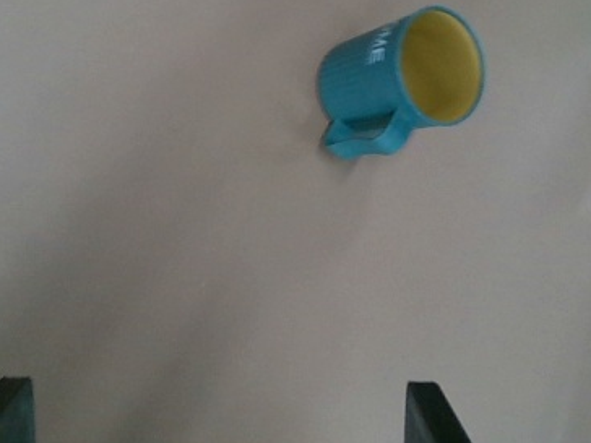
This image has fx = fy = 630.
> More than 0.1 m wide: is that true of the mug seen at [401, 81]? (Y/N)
N
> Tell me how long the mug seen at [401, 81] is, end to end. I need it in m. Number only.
0.116
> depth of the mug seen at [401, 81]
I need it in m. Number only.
0.401
